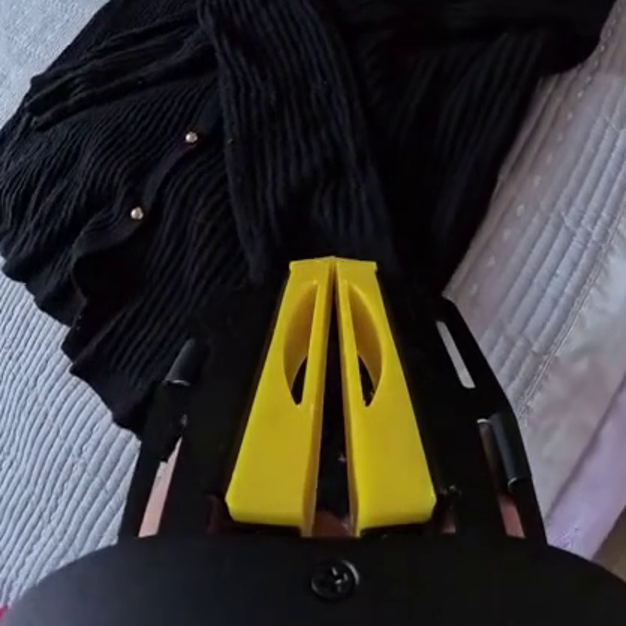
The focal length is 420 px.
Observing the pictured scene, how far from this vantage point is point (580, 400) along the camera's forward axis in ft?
0.586

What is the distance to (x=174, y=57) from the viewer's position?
0.254m

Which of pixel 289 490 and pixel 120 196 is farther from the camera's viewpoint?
pixel 120 196

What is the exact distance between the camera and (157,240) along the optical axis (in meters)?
0.234

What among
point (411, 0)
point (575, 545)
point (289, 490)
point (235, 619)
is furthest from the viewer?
point (411, 0)

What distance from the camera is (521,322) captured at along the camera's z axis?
0.624ft

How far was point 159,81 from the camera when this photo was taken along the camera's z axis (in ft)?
0.852

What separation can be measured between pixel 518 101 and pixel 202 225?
0.597 ft

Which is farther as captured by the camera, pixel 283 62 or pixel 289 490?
pixel 283 62

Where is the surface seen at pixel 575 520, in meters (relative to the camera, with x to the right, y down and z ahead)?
(0.126, 0.108, 0.173)

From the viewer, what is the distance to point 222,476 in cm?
7.0

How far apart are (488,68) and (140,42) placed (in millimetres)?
265

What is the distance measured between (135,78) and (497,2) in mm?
255

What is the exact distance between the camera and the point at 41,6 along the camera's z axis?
15.32 inches

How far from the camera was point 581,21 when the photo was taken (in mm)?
179

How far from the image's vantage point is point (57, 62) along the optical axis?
0.318 m

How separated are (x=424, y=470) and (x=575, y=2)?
28.0 cm

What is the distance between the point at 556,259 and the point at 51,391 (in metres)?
0.315

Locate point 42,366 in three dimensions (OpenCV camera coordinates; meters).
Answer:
(-0.187, 0.042, 0.262)

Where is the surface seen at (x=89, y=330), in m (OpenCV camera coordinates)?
(-0.138, 0.014, 0.242)

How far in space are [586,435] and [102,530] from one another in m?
0.274

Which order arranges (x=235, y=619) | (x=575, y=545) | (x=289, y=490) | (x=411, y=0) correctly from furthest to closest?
1. (x=411, y=0)
2. (x=575, y=545)
3. (x=289, y=490)
4. (x=235, y=619)

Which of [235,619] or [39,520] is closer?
[235,619]
